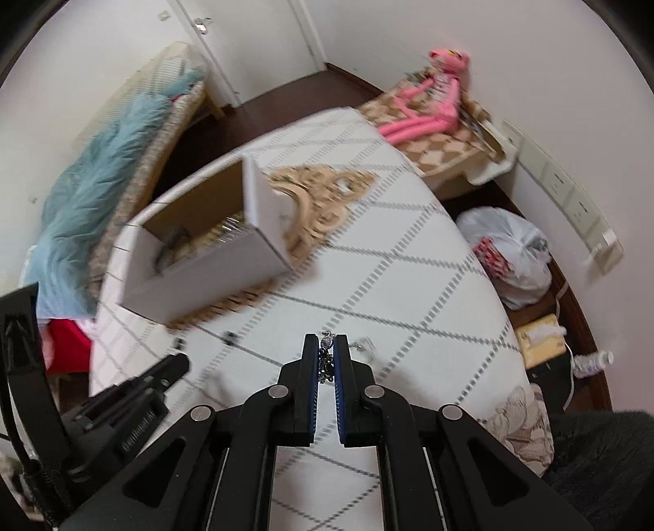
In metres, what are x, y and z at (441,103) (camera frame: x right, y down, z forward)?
(0.327, -0.488, 0.528)

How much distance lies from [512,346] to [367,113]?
83.4 cm

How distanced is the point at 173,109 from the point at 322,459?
163.1 cm

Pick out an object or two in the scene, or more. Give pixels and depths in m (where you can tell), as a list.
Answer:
- pink plush toy [429, 98]
- white plastic bag [507, 253]: 0.432 m
- silver chain [326, 360]

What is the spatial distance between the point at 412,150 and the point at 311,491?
2.402ft

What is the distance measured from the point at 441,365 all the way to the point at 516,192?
26.79 inches

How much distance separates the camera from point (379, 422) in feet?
0.213

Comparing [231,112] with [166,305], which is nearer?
[166,305]

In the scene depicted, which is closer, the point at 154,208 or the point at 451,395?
the point at 451,395

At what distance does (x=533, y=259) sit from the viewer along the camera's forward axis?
429 mm

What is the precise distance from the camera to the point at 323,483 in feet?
0.467

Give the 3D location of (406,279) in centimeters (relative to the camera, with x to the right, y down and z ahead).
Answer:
(6.7, 0.1, 20.0)

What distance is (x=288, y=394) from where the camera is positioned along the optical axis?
7.4cm

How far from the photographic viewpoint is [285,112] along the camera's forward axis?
4.792 feet

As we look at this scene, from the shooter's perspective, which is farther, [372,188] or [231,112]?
[231,112]

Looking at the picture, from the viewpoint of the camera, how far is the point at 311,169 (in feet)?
0.994

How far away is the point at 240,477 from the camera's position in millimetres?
40

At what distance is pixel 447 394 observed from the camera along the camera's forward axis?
15.0 cm
